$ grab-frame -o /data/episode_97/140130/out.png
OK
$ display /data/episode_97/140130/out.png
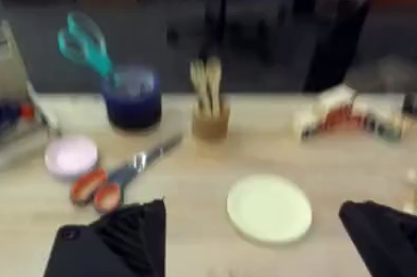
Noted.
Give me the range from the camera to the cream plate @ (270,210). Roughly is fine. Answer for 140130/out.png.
Approximately 54 centimeters.
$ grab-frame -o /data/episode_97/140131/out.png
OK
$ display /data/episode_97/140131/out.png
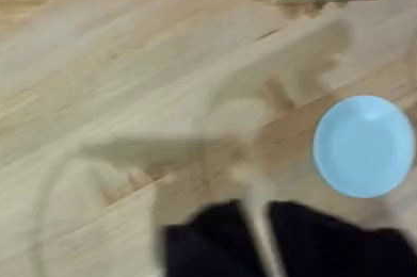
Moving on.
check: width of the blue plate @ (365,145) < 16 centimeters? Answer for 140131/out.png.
Yes.
